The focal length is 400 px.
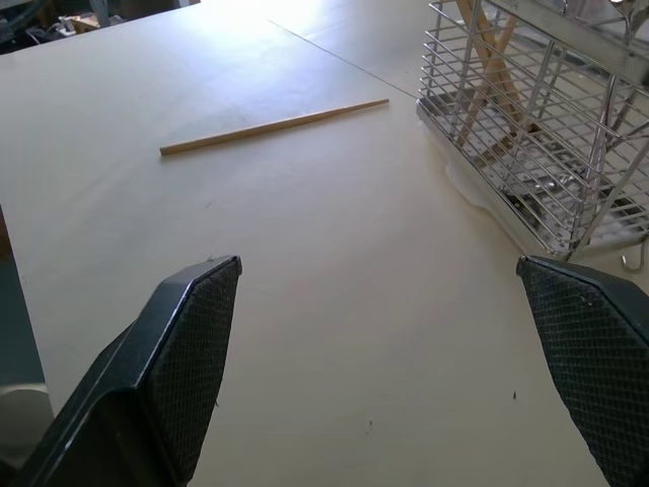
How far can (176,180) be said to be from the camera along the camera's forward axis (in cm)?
35.5

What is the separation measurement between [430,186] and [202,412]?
289 mm

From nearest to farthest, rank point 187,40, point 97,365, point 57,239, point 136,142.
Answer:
point 97,365 → point 57,239 → point 136,142 → point 187,40

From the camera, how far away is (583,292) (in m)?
0.077

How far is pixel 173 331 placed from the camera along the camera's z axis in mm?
65

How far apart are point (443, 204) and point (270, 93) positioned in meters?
0.249

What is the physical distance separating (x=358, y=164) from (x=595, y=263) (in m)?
0.194

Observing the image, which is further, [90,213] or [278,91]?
[278,91]

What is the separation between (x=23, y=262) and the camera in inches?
11.69

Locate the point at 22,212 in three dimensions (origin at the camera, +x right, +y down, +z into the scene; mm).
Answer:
(-252, -26, 334)

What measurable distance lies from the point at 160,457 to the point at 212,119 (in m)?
0.404

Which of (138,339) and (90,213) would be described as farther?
(90,213)

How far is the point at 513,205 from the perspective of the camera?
28.3 cm

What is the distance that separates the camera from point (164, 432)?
2.39 inches

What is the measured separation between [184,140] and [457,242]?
0.279m

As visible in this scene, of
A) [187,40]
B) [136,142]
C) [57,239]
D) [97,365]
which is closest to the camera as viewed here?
[97,365]

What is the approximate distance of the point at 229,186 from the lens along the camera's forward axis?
34.4 cm

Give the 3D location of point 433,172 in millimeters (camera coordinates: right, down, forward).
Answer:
(97, -60, 341)

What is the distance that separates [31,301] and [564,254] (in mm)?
359

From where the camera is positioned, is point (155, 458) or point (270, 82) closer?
point (155, 458)

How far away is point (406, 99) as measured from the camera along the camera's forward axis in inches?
16.93

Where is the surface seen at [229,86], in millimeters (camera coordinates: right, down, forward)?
(-107, -184, 469)

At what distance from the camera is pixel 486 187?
1.010 feet
